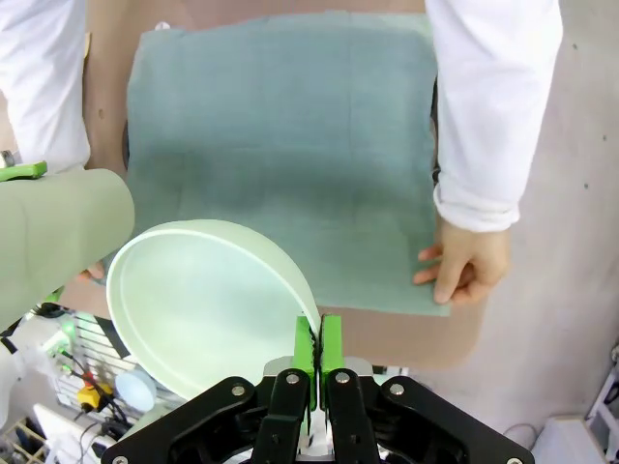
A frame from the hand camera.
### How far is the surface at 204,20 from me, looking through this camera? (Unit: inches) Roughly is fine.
16 inches

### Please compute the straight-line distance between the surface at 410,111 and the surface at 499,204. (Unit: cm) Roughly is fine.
17 centimetres

